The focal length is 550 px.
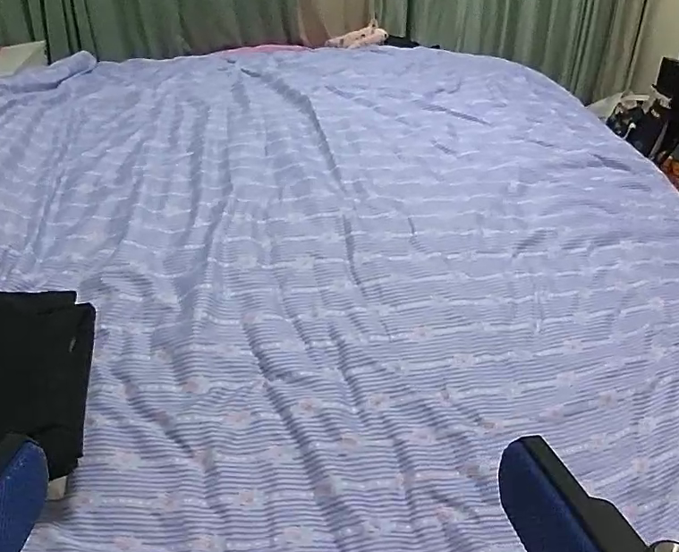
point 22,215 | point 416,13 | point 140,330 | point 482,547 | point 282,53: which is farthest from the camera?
point 416,13

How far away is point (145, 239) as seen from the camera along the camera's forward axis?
795 mm

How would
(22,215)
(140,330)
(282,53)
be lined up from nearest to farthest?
(140,330), (22,215), (282,53)

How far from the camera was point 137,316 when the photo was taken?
0.672m

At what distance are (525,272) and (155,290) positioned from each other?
1.723ft

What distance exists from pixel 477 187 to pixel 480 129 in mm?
304

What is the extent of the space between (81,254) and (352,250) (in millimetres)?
405

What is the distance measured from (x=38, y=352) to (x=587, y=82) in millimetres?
2984

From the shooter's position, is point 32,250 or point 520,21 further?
point 520,21

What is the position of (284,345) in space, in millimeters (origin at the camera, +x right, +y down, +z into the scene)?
(-63, 82, 638)

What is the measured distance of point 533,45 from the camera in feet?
8.261

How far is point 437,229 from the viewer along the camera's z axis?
2.791ft

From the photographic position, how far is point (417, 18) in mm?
2343

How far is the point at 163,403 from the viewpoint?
565 mm

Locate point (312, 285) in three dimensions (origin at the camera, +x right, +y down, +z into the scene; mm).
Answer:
(-35, 13, 729)

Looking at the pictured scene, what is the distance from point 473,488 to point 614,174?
2.937 ft

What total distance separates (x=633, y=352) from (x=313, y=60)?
4.088ft

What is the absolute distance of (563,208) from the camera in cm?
95.3

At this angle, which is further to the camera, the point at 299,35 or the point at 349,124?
the point at 299,35

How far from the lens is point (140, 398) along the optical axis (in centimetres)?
56.8

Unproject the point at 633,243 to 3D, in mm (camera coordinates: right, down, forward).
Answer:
(526, -58, 879)

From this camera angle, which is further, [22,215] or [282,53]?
[282,53]

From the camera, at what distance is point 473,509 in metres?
0.482
